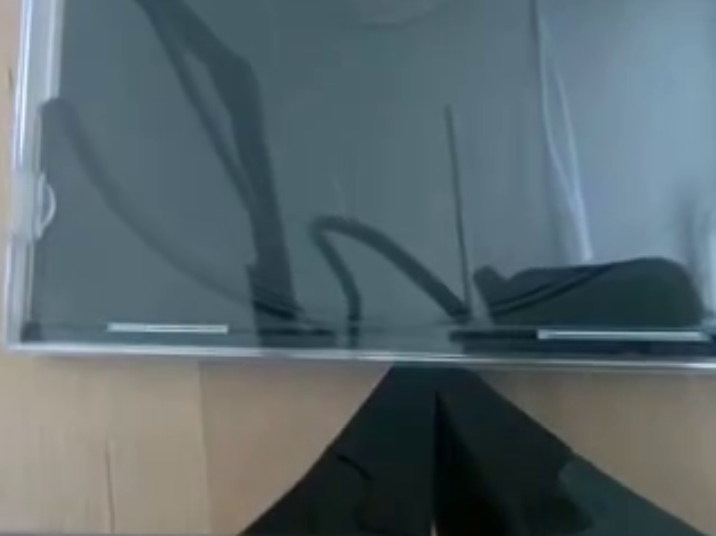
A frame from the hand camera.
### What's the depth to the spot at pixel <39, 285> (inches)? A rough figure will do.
Somewhere near 5 inches.

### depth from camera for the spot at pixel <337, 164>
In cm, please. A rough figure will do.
Approximately 11 centimeters.

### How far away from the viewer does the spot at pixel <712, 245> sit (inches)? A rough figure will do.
That's 4 inches.

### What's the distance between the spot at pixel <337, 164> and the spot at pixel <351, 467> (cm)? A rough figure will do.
Approximately 5 centimeters.

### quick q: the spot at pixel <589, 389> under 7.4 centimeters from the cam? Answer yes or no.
No

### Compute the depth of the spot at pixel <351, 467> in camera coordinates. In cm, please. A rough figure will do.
Approximately 7 centimeters.

